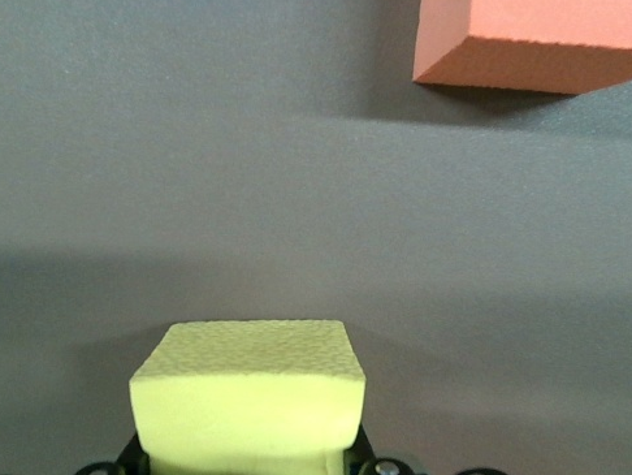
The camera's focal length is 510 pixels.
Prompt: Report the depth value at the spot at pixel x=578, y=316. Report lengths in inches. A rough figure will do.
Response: 7 inches

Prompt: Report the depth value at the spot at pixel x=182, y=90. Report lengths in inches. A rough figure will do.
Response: 7 inches

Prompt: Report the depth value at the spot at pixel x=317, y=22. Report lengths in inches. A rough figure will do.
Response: 7 inches

